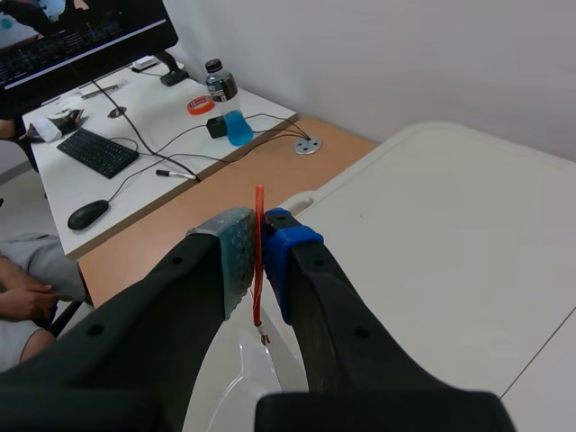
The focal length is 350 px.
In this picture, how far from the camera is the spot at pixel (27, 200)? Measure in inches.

93.9in

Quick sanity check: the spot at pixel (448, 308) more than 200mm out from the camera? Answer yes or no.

Yes

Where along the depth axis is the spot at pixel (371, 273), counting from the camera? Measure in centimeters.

34.4cm

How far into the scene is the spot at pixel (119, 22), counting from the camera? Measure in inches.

42.7in

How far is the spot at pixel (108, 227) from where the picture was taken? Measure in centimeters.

83.4cm

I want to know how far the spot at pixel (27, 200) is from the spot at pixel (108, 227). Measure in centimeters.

208.4cm

